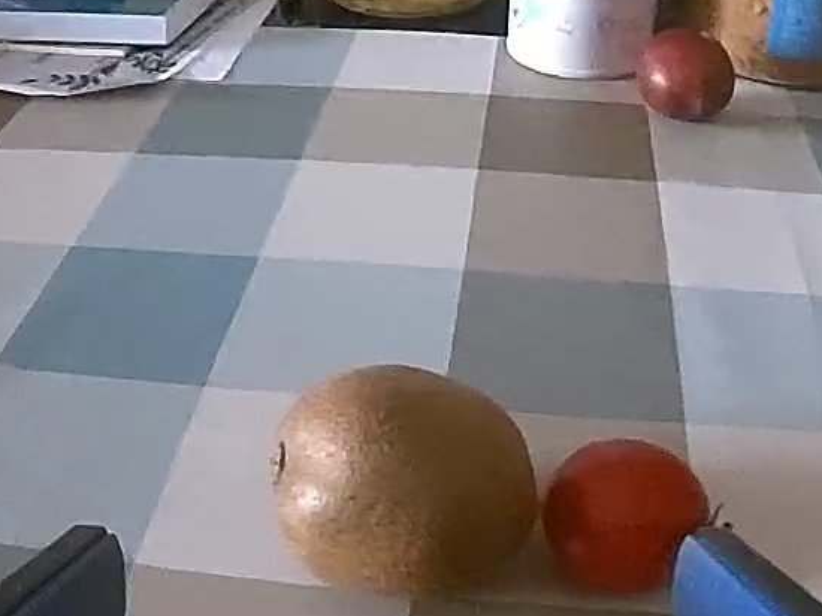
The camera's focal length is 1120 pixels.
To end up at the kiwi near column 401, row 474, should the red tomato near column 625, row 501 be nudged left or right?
left

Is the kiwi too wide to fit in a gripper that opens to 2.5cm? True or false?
true

